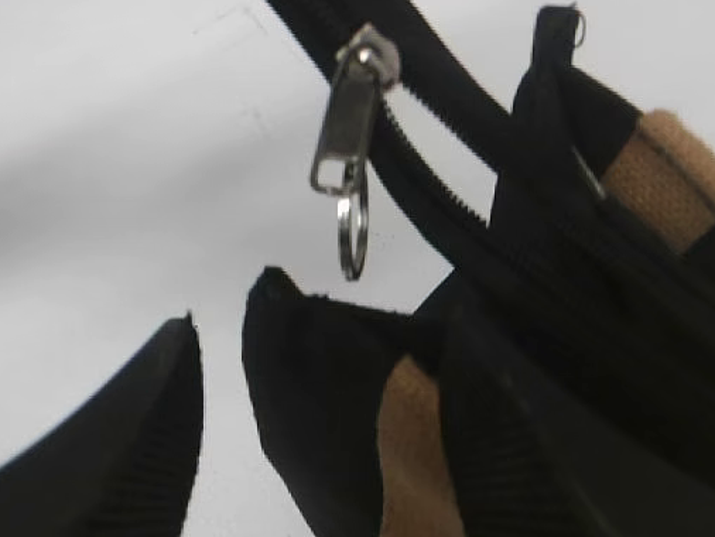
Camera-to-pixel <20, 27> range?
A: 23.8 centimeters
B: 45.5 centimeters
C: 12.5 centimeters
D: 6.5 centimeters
B: 45.5 centimeters
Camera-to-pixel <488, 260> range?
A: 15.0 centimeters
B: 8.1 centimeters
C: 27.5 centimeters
A: 15.0 centimeters
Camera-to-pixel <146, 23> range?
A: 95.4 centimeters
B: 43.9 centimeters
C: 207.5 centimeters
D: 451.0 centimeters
B: 43.9 centimeters
